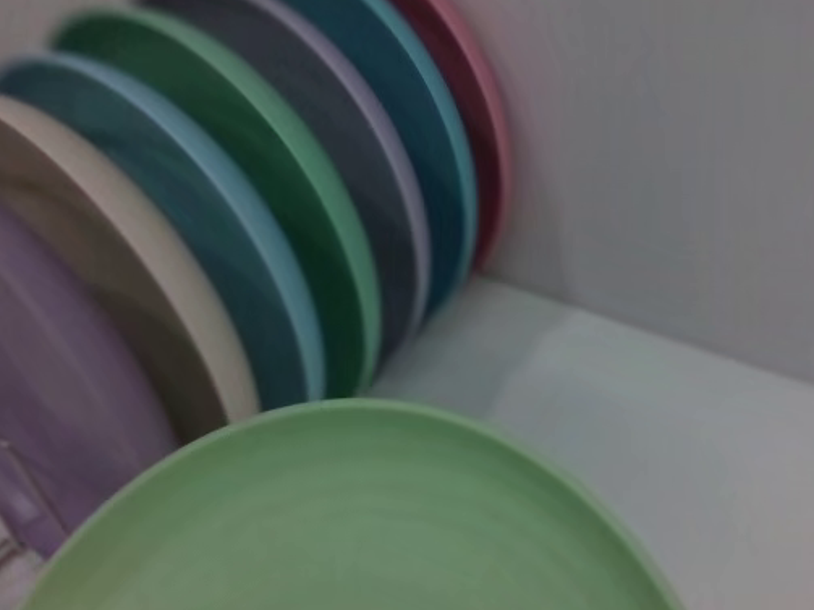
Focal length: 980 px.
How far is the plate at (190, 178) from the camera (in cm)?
35.5
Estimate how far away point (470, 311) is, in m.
0.546
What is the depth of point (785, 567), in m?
0.416
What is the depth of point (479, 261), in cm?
51.1
